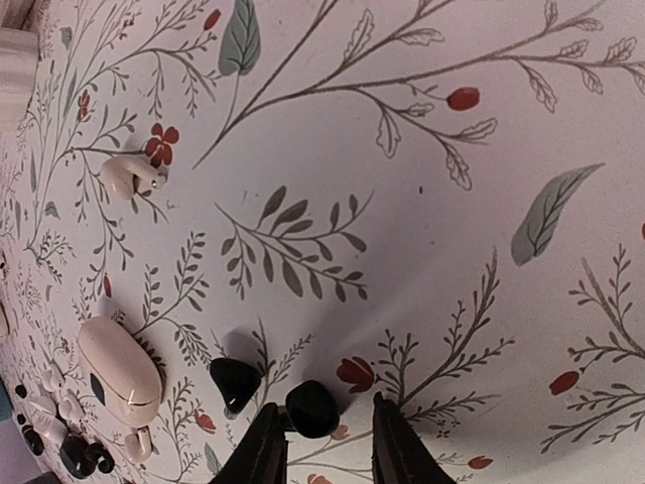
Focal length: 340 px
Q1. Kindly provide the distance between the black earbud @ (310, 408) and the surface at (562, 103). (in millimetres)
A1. The distance is about 107 mm.

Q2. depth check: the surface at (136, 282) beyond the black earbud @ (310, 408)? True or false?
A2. true

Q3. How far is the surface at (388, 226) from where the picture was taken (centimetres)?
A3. I'd estimate 8.5 cm.

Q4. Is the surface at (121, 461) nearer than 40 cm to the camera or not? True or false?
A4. true

